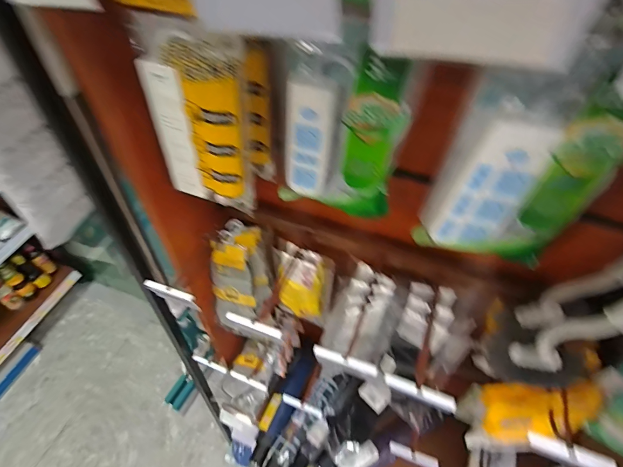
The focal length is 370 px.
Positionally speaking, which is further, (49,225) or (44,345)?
(44,345)

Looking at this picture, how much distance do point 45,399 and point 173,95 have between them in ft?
5.846

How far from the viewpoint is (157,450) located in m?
1.453

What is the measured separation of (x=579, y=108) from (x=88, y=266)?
2127mm

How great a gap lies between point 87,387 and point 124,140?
1598mm

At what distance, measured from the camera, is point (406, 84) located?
0.378m

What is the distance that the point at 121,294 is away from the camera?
1873 millimetres

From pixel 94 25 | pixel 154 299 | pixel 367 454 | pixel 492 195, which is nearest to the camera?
pixel 94 25

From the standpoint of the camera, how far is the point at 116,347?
1.728 meters

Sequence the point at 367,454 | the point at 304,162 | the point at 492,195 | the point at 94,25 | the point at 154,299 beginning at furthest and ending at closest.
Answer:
the point at 367,454
the point at 154,299
the point at 304,162
the point at 492,195
the point at 94,25

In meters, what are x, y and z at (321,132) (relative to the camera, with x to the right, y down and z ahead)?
(0.011, -0.122, 0.451)

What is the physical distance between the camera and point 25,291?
161.8cm

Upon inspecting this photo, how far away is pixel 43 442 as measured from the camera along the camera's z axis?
57.17 inches

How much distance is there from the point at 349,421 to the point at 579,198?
767 mm

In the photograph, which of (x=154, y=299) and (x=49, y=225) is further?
(x=154, y=299)

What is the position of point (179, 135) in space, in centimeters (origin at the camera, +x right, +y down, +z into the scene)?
(-16.2, -12.1, 44.1)

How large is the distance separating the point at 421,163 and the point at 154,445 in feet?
5.119

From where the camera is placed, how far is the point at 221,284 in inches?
29.68

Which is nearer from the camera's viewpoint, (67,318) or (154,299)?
(154,299)

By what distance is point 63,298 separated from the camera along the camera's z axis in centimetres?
180.0

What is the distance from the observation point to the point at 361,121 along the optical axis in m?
0.410

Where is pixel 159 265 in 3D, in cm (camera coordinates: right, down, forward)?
(-26.0, 5.5, 61.3)

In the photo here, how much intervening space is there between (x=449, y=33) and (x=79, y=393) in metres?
1.966
